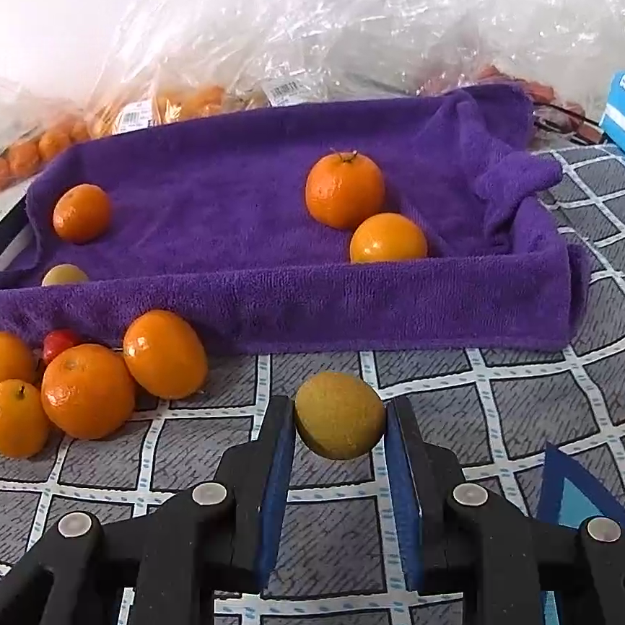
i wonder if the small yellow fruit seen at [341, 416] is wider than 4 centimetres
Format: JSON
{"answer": false}
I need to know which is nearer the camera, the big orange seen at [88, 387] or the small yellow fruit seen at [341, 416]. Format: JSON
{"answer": "small yellow fruit"}
